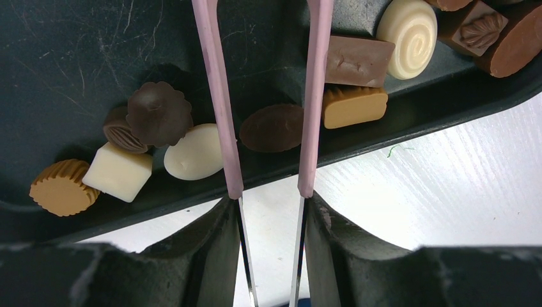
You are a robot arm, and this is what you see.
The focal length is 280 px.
In which horizontal direction in the image should the gripper be moved to line up with the tray located at x=85, y=48?
Answer:
left
If the gripper moves right, does it get farther from the white square located at x=119, y=172? True or false?
Answer:
true
If the robot picked up the tray located at x=85, y=48, which way would it have to carry it in the image to reach the white square located at x=119, y=172, down or up?
Answer:
down
Does a 0.051m forward stroke of the gripper leave the fingertips short of the tray located at x=85, y=48? True or false?
Answer:
false
